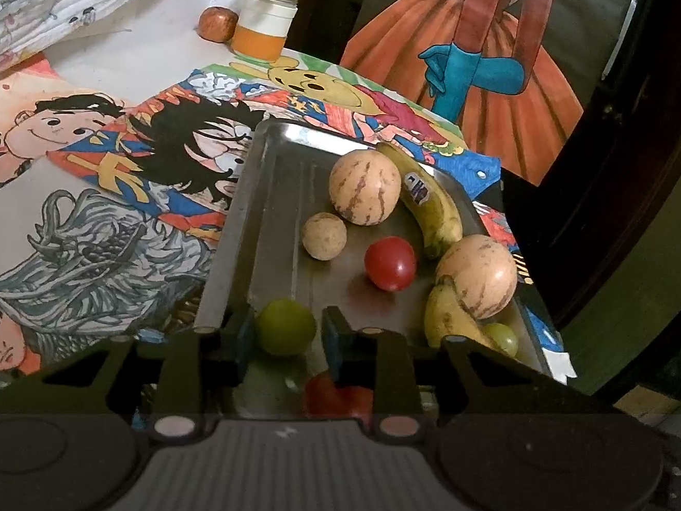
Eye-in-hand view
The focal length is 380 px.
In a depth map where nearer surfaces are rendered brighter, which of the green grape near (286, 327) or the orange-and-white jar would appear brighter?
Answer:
The green grape.
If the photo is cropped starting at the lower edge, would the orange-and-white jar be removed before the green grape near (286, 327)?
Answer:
No.
